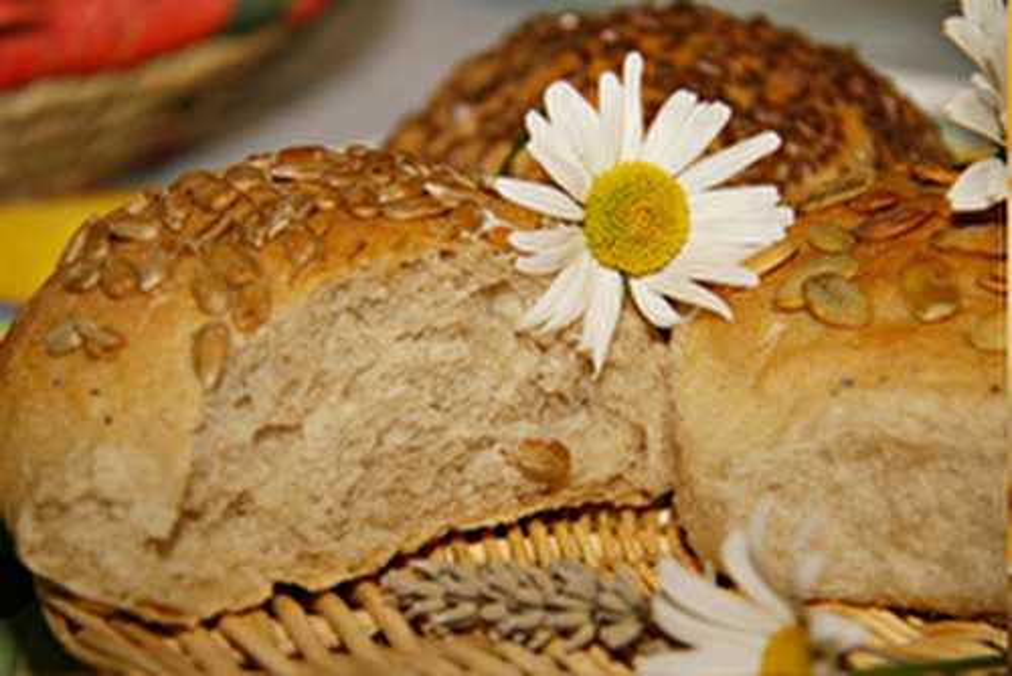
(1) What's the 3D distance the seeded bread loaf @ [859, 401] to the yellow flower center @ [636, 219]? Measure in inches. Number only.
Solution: 1.7
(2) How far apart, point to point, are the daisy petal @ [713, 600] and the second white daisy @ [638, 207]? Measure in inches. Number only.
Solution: 2.6
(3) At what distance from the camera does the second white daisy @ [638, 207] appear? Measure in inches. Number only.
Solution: 12.3
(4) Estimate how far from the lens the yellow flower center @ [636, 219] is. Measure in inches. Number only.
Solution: 12.3
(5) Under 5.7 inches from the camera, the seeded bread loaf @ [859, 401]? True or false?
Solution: False
